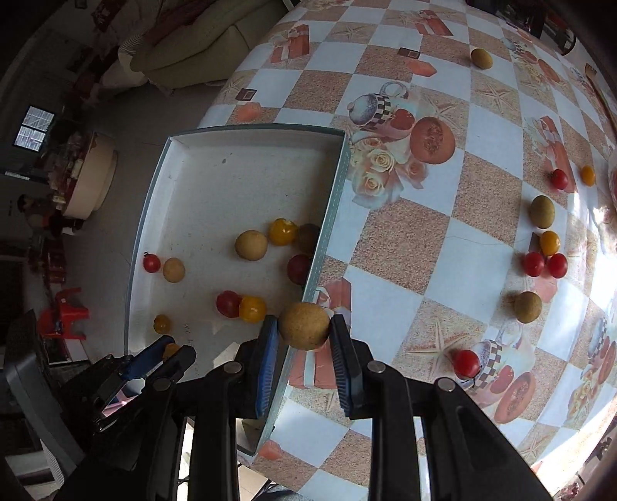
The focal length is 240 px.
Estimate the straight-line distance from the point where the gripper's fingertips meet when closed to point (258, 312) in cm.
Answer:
6.7

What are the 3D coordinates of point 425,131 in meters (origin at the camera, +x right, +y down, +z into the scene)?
(0.109, -0.117, 0.166)

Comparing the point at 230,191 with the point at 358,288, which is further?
the point at 230,191

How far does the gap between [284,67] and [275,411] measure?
37.9cm

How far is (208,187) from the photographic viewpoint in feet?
0.76

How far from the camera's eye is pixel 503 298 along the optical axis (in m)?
0.14

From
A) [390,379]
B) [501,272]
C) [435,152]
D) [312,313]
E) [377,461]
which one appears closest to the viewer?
[377,461]

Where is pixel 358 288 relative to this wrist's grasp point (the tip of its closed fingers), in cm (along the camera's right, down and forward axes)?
(4.2, -1.7, 5.1)

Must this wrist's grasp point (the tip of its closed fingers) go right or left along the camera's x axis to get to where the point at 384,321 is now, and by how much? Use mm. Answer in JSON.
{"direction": "right", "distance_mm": 61}

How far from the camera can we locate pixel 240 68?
24.3 centimetres

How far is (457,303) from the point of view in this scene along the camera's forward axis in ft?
0.50

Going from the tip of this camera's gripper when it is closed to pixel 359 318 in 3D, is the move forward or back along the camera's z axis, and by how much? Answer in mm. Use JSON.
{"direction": "forward", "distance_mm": 49}

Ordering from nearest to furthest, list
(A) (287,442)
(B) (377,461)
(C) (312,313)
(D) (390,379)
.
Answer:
(B) (377,461)
(D) (390,379)
(C) (312,313)
(A) (287,442)

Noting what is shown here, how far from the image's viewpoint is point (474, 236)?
15.0cm

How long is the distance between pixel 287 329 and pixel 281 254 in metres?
0.09

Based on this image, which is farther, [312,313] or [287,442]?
[287,442]

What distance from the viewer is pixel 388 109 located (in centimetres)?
17.8

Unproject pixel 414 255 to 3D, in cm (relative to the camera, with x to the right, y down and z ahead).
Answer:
(8.5, -0.6, 16.7)

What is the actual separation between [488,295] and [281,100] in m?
0.28

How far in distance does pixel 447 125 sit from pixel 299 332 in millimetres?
211

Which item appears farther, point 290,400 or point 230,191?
point 230,191

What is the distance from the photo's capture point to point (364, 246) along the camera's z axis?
180 mm

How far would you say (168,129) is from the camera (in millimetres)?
1169

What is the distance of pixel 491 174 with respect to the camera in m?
0.14

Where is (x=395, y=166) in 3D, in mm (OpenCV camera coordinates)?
(77, -80, 175)

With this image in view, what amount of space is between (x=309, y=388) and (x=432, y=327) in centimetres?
11.4

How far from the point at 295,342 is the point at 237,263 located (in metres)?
0.12
